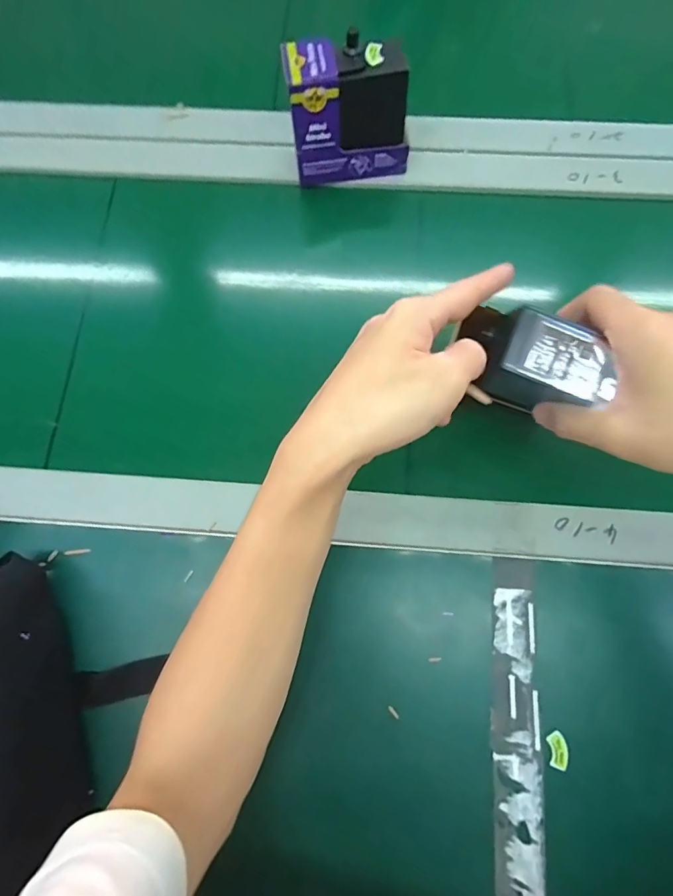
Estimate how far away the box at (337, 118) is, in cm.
41.4
